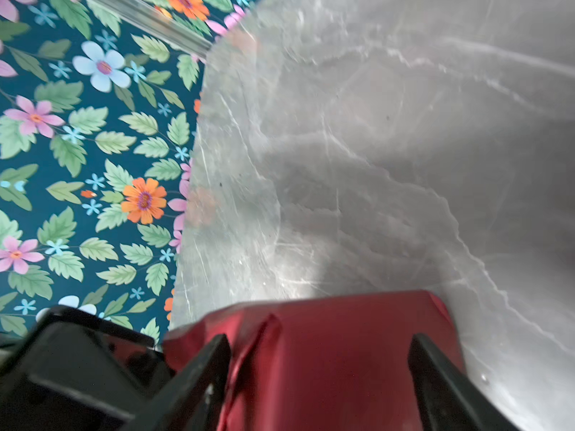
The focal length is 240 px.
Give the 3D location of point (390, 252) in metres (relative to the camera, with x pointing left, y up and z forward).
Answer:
(-0.083, -0.028, 0.185)

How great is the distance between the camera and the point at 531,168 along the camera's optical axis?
120 mm

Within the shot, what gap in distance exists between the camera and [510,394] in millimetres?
122

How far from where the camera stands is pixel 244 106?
0.412m

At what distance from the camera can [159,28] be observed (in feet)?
1.911

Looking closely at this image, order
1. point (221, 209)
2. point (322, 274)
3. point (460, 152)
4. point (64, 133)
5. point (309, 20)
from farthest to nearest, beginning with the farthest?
point (64, 133) > point (221, 209) > point (309, 20) > point (322, 274) > point (460, 152)

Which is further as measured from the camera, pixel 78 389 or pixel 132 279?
pixel 132 279

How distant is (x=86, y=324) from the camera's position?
0.498 ft

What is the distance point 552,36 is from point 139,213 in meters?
0.730

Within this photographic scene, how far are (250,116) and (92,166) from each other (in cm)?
40.5

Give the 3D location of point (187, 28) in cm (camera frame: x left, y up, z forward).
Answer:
(23.3, 41.6, 59.2)

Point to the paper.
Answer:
(329, 376)

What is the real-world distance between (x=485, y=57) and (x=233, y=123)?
1.254 ft

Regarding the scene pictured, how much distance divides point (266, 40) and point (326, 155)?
9.54 inches

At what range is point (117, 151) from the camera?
0.595 m

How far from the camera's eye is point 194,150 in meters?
0.595

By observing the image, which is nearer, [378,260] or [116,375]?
[116,375]

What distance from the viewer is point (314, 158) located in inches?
10.44
